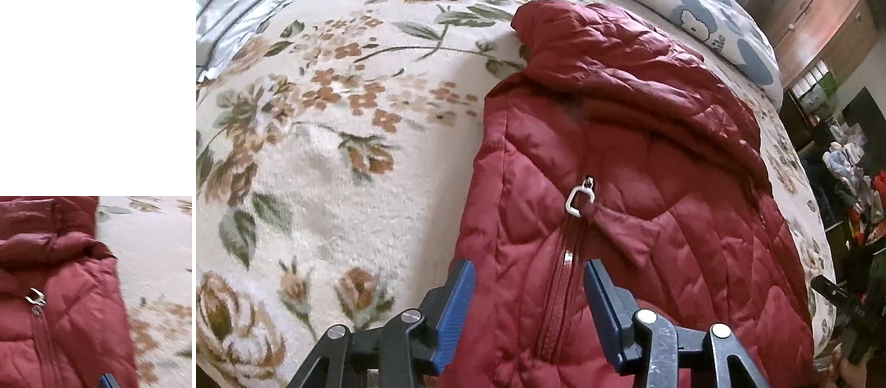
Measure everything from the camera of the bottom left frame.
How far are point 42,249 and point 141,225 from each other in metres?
0.19

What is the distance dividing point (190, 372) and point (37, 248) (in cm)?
22.2

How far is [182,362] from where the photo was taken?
0.593ft

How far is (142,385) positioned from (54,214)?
0.818ft

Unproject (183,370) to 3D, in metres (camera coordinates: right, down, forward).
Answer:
(0.091, 0.071, 0.176)

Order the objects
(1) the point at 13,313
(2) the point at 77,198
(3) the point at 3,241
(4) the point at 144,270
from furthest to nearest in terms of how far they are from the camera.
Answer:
1. (2) the point at 77,198
2. (4) the point at 144,270
3. (3) the point at 3,241
4. (1) the point at 13,313

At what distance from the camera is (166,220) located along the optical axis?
0.35 meters

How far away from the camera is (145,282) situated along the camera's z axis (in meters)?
0.26

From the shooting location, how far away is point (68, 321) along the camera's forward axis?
0.19m

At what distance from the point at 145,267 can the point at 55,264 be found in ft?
0.41

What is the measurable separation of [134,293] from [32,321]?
0.13 meters

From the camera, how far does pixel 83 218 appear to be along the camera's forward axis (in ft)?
0.98

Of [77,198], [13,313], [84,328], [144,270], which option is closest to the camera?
[84,328]

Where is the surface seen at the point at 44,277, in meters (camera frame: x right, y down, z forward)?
(-0.065, -0.019, 0.249)

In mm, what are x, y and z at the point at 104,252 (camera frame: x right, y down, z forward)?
(13, -51, 260)

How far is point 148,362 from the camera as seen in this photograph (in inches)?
7.37

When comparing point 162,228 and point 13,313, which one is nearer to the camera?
point 13,313

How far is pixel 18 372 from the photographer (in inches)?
6.42

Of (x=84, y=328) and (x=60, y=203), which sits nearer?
(x=84, y=328)

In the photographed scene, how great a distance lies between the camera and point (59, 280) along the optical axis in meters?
0.23

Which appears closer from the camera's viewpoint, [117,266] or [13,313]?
[13,313]

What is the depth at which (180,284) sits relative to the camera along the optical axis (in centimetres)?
25.0

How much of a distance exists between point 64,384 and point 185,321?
14.7cm
